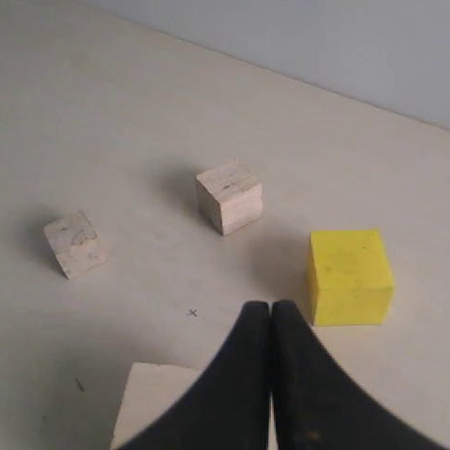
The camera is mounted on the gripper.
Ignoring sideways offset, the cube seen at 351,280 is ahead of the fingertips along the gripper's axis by 226mm.
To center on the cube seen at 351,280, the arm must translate right.
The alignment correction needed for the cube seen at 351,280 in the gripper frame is 70mm to the right and 112mm down.
